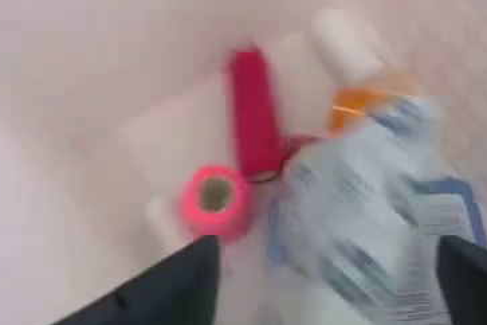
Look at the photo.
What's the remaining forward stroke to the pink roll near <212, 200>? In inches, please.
Something like 8 inches.
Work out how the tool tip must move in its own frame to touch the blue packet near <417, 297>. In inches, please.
It's 3 inches to the right, 5 inches down and 6 inches forward.
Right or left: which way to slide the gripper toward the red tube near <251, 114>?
Left, I think.
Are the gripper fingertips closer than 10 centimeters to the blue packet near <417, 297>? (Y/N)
N.
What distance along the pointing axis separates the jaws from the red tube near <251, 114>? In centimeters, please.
Approximately 26 centimeters.
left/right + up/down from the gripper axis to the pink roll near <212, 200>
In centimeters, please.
The sideways and vertical offset from the gripper's axis to the pink roll near <212, 200> is 7 centimeters to the left and 7 centimeters down.
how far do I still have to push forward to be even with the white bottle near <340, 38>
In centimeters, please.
Around 32 centimeters to go.
